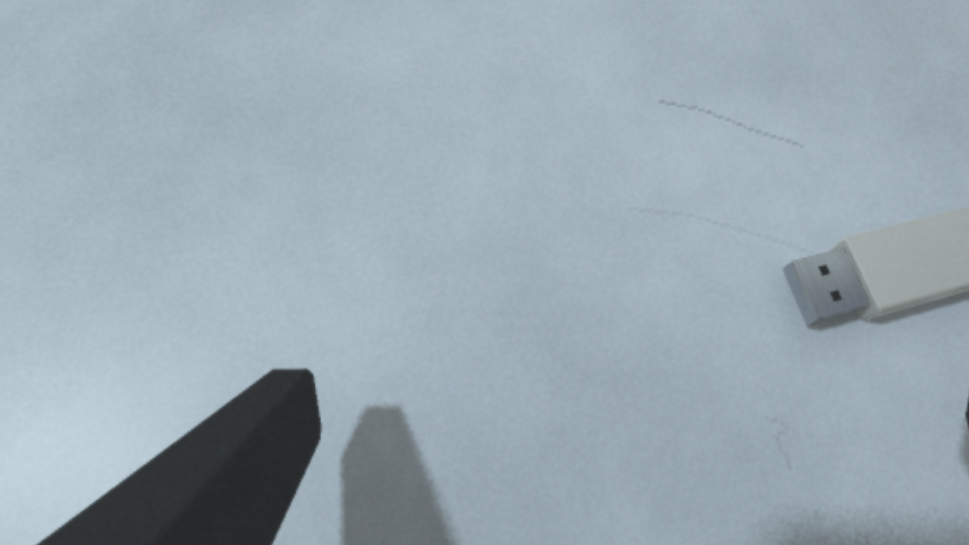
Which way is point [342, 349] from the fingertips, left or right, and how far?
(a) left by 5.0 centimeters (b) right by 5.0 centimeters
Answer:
a
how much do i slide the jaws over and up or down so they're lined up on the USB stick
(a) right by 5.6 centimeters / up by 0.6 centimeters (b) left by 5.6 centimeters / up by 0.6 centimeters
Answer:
a
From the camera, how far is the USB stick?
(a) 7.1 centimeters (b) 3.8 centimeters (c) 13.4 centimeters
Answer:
c
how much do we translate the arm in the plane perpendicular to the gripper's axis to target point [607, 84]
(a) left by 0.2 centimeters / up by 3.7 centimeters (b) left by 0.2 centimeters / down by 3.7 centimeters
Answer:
a
